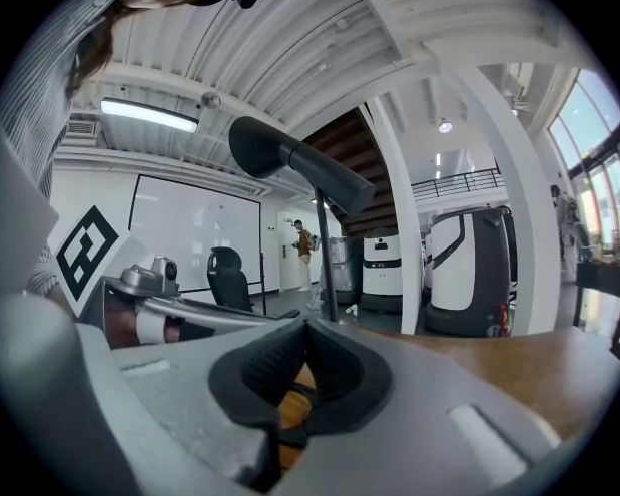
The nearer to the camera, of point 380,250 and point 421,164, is point 380,250.
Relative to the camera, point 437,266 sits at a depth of 1.12 m.
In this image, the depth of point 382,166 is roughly 1.93 m.
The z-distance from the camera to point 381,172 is 1.96 m.
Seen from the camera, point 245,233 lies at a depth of 1.48 m.
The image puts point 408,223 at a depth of 1.03 m.
